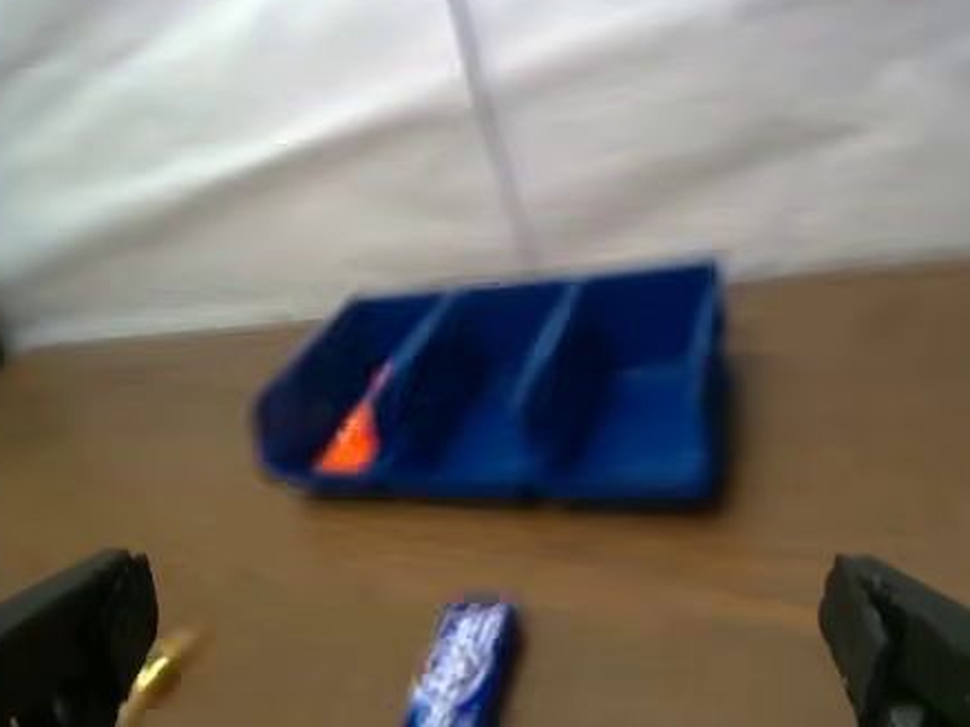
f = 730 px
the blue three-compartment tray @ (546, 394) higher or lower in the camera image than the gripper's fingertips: Higher.
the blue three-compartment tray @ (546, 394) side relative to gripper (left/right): Right.
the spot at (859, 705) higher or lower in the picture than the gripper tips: Lower.
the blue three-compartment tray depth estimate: 41.9 centimetres.
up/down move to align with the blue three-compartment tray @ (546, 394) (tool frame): Down 15.4 centimetres.
